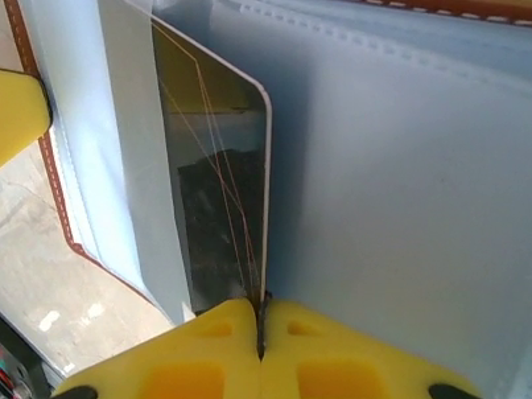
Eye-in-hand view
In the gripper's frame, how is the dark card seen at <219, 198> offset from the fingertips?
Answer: Left: 0.7cm, up: 2.1cm, forward: 1.0cm.
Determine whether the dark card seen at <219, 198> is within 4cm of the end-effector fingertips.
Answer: Yes.
